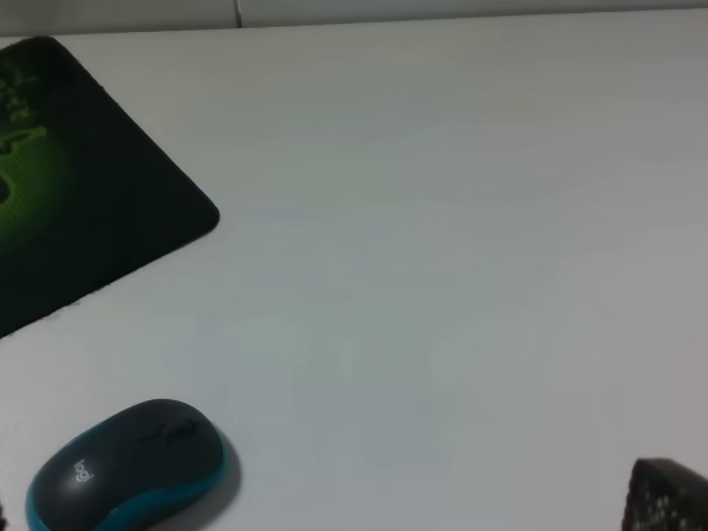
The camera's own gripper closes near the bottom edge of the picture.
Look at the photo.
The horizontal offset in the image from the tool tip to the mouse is 0.075 meters to the left.
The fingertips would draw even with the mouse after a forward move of 0.215 meters.
